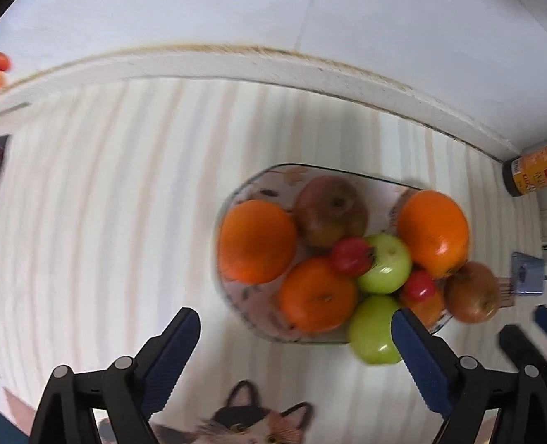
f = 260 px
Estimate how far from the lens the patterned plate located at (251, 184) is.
8.6 inches
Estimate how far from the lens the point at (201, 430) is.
7.6 inches
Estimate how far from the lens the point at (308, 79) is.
10.1 inches
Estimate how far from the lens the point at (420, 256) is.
7.5 inches
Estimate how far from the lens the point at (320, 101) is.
10.7 inches
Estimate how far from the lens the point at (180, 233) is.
9.1 inches
